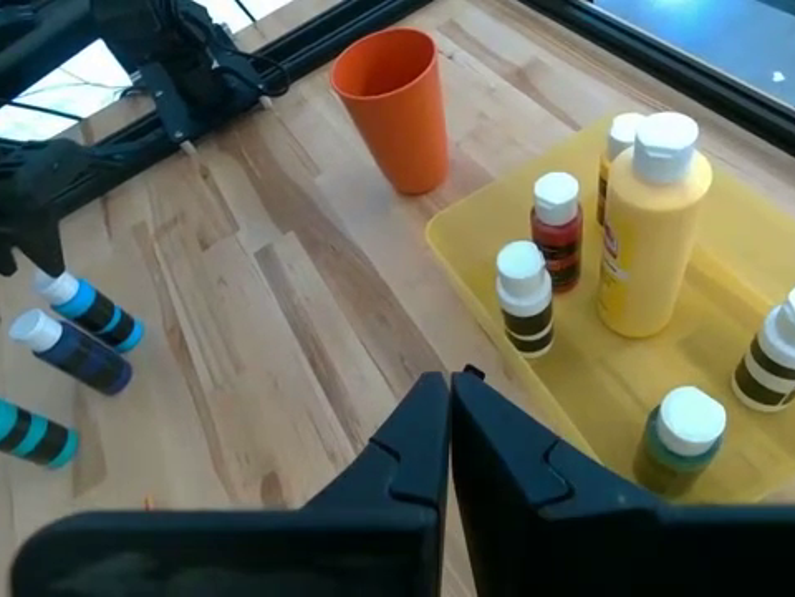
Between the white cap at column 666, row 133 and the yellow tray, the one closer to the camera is the white cap.
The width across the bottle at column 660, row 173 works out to 5 cm.
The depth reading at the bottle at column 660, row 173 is 26 cm.
